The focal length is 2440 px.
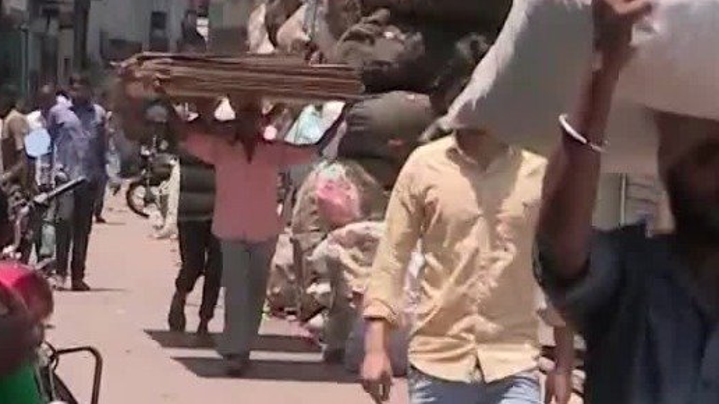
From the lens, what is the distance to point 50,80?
4409cm

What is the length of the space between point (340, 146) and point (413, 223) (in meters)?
10.1

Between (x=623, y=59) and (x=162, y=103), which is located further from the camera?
(x=162, y=103)

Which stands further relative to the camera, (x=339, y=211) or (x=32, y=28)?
(x=32, y=28)

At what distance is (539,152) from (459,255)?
9.05ft

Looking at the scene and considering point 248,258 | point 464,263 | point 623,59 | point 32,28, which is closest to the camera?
point 623,59

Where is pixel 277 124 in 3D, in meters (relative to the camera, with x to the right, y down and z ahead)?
(-0.51, -0.49, 15.45)

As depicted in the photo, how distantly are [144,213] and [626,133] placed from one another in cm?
3151

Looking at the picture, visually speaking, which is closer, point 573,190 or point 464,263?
point 573,190

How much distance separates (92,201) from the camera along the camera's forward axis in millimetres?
20824

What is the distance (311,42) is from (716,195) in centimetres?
1672

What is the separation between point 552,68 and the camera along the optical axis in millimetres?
3904

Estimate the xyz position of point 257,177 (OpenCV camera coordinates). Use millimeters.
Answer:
(-637, -152, 15204)

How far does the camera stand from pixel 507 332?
6.97 meters

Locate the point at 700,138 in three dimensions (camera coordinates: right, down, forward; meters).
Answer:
(0.50, -0.09, 3.66)

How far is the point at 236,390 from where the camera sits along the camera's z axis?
47.2ft

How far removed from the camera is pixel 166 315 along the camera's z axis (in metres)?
19.0

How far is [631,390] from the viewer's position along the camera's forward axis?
3529mm

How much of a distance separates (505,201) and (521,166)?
6.0 inches

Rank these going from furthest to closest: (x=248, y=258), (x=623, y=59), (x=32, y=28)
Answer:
1. (x=32, y=28)
2. (x=248, y=258)
3. (x=623, y=59)

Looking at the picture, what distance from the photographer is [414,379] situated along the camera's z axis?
7.10 m

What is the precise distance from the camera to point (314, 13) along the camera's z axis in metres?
20.3

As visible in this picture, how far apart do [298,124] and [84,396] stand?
2629mm
